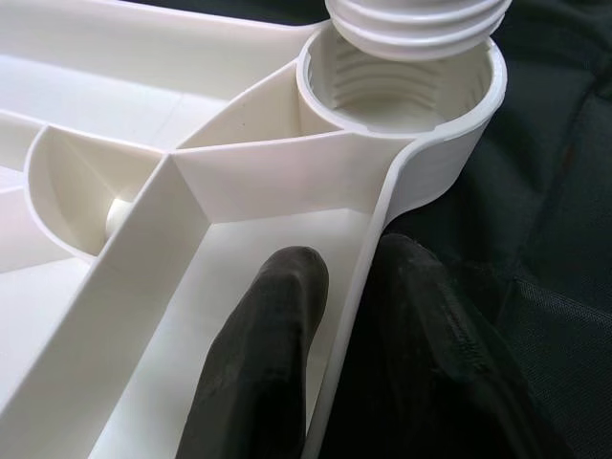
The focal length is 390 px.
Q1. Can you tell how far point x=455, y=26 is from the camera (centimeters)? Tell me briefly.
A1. The distance from the camera to point x=455, y=26 is 8.2 cm.

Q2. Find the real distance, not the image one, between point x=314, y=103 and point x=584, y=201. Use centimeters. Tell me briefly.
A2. The estimated distance from point x=584, y=201 to point x=314, y=103 is 8.9 cm.

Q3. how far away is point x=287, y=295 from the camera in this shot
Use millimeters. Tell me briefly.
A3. Point x=287, y=295 has a depth from the camera of 69 mm.

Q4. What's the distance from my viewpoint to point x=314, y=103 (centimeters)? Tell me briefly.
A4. Point x=314, y=103 appears at a camera distance of 11.1 cm.

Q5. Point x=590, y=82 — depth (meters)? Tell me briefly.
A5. From the lens, point x=590, y=82 is about 0.142 m away.

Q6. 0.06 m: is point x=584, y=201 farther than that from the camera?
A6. Yes.

